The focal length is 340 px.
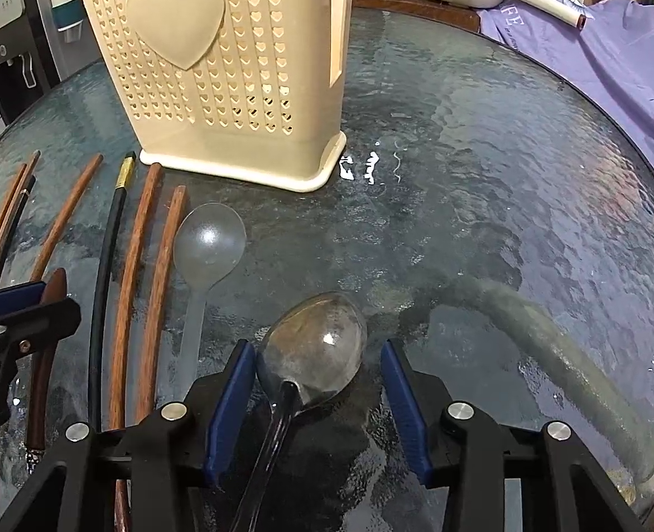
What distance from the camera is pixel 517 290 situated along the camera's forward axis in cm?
14.9

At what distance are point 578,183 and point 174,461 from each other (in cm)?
28.1

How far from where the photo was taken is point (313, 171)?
17.7cm

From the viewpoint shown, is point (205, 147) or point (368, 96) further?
point (368, 96)

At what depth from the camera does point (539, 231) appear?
6.74 inches

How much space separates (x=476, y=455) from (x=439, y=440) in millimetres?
11

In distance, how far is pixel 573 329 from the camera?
135 mm

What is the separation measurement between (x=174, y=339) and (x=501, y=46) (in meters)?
0.548

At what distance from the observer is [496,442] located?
0.067 metres

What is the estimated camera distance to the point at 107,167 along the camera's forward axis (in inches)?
8.02

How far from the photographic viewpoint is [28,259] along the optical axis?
0.509 ft

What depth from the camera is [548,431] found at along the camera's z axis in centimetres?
6.5

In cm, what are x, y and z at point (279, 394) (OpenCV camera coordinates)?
(-1.6, 4.4, 11.0)

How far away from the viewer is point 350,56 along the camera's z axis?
312 mm

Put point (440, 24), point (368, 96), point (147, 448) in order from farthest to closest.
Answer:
point (440, 24) > point (368, 96) > point (147, 448)

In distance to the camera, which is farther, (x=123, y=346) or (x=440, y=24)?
(x=440, y=24)

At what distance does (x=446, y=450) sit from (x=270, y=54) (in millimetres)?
148

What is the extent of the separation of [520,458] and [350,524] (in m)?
0.064

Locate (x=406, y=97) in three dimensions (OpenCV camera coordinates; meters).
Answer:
(0.067, -0.140, 0.256)

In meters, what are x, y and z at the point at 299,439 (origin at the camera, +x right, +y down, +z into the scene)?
(-0.010, 0.062, 0.112)

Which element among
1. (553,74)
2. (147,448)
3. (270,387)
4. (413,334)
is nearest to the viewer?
(147,448)

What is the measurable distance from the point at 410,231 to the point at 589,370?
117mm

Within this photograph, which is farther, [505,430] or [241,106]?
[241,106]
